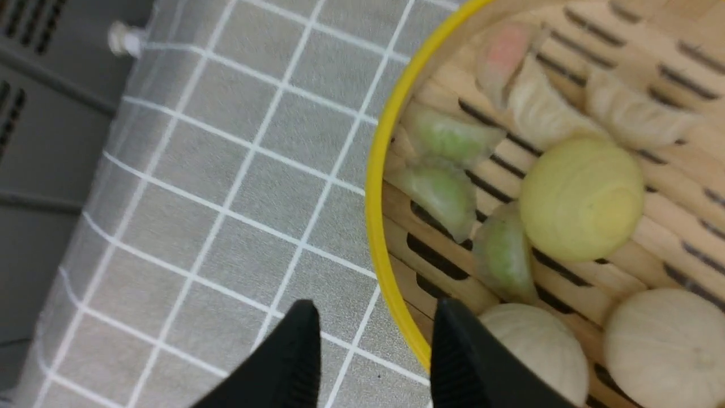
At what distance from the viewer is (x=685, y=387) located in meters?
0.191

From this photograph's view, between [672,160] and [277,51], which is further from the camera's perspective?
[277,51]

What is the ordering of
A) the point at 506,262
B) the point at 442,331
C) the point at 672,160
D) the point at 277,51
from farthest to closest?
1. the point at 277,51
2. the point at 672,160
3. the point at 506,262
4. the point at 442,331

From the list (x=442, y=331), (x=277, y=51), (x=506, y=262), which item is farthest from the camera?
(x=277, y=51)

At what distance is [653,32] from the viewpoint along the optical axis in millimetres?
259

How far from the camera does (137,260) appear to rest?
0.854 ft

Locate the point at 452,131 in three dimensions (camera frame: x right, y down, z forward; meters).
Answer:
(0.041, -0.038, 0.242)

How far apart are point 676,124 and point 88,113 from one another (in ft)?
1.008

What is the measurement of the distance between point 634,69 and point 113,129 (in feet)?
0.916

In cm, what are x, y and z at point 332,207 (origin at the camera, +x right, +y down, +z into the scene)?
(-1.6, -0.2, 25.9)

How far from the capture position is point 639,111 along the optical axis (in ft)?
0.779

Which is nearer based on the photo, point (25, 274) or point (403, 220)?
point (403, 220)

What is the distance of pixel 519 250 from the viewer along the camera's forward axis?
22.4 centimetres

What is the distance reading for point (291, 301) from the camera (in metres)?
0.255

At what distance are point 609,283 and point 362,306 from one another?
0.116m

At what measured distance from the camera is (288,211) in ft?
0.854

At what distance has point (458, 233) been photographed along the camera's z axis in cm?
23.6

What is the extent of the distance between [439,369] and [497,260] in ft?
0.419

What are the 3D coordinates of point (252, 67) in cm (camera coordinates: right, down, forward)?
(-5.9, -7.6, 27.2)

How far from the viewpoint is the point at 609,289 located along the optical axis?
239 millimetres

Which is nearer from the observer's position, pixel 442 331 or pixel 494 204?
pixel 442 331

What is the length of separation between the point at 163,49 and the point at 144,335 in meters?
0.151

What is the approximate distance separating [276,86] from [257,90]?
10 millimetres
